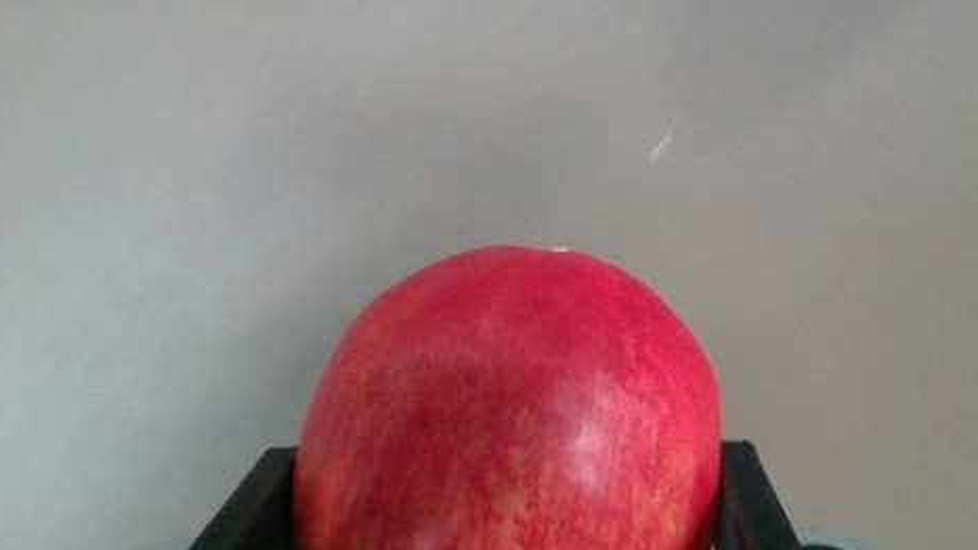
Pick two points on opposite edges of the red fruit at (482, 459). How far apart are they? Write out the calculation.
Actual size ~ 6.9 cm
Opposite edges: (296, 459), (718, 459)
Size in the image = 718 - 296 = 422 px
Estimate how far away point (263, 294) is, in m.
0.346
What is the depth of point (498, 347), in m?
0.123
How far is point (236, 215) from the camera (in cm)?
33.7
